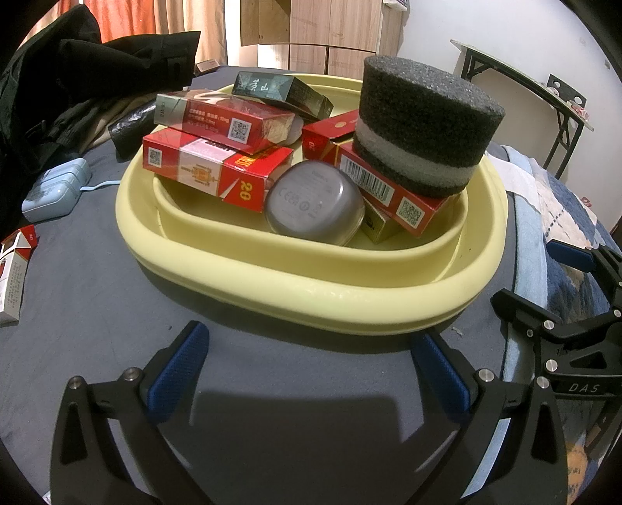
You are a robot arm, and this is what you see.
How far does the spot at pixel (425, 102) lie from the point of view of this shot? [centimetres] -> 6cm
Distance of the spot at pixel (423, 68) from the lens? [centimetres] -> 7cm
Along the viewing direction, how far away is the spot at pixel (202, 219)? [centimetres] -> 11cm
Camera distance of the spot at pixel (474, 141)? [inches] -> 3in
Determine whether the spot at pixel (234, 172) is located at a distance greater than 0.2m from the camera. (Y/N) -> N
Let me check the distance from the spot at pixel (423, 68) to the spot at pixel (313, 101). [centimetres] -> 10cm
